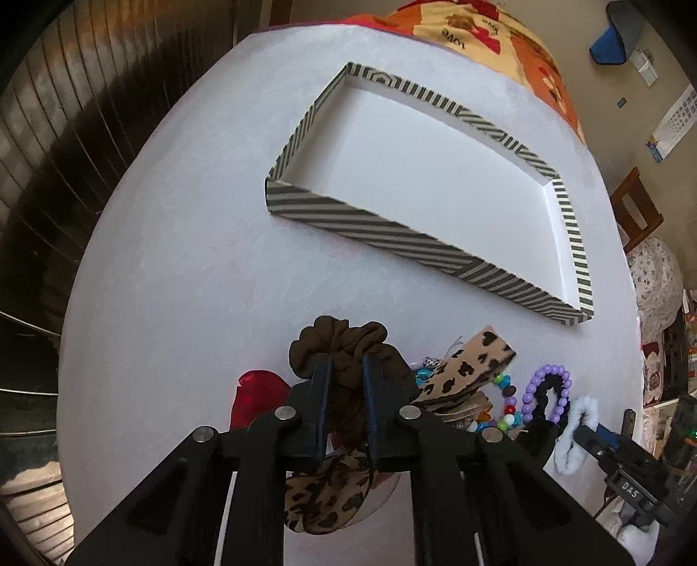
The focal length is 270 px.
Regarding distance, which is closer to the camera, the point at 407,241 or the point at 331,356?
the point at 331,356

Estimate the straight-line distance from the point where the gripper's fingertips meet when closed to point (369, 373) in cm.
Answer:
2.9

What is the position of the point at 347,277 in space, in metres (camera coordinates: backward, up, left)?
(-0.178, 0.010, 0.001)

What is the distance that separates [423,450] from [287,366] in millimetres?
106

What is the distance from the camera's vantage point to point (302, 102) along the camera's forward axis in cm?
22.8

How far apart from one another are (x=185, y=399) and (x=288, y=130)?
0.232m

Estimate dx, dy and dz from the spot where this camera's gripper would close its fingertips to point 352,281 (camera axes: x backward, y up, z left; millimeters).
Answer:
(-48, 42, -3)

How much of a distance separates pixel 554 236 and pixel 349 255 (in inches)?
11.44

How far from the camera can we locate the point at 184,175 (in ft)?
0.561

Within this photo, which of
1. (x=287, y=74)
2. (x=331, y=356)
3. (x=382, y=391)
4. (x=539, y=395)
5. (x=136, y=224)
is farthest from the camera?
(x=287, y=74)

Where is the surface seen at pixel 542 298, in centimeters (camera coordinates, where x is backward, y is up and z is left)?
(-18.8, -0.6, -16.9)

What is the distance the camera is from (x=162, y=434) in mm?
117

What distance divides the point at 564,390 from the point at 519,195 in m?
0.235

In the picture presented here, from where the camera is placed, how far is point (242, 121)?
201 millimetres

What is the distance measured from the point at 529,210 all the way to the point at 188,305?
36.5cm

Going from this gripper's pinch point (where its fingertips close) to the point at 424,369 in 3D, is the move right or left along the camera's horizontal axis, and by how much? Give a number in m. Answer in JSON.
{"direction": "right", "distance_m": 0.047}

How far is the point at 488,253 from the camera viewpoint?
221 millimetres

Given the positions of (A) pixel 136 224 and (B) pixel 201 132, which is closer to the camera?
(A) pixel 136 224

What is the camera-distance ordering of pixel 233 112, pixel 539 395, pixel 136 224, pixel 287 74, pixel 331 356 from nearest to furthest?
pixel 331 356 < pixel 136 224 < pixel 539 395 < pixel 233 112 < pixel 287 74

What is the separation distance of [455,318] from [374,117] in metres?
0.221

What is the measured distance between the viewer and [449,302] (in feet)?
0.632

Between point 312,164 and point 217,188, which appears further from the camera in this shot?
point 312,164

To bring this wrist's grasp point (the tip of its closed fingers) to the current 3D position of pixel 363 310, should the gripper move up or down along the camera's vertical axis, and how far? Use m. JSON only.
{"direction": "up", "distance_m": 0.023}

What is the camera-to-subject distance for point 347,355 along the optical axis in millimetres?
120

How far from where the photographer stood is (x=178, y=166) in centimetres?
17.2

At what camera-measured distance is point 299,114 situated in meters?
0.221

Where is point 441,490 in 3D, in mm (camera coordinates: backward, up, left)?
(-48, -47, -22)
